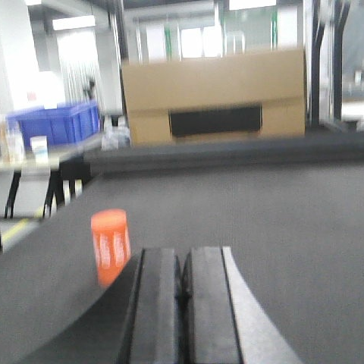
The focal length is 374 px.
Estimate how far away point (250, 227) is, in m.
0.597
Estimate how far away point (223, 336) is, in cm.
7.5
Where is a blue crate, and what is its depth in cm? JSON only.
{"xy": [56, 123], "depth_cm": 167.7}
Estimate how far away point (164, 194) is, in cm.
80.7
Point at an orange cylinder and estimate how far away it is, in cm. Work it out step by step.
Pixel: (110, 246)
Endpoints: (94, 249), (130, 245)
Span in pixels = √((130 − 94)² + (249 − 245)²) = 36 px
True span ≈ 4.4 cm
Distance = focal length × true span / span in pixels = 374 × 4.4 / 36 = 45.7 cm
